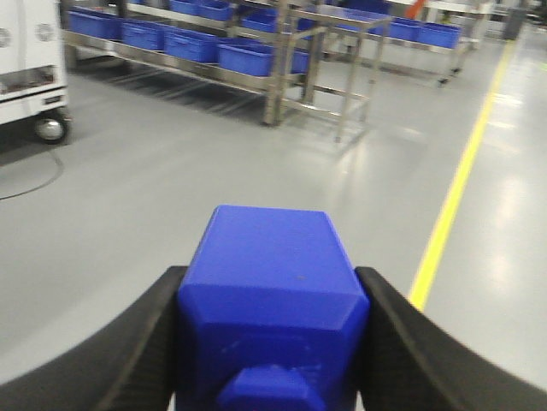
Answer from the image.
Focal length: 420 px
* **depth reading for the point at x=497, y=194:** 2.49 metres
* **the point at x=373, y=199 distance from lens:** 2.19 metres
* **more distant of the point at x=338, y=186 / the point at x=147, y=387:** the point at x=338, y=186
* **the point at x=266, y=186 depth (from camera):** 2.29 metres
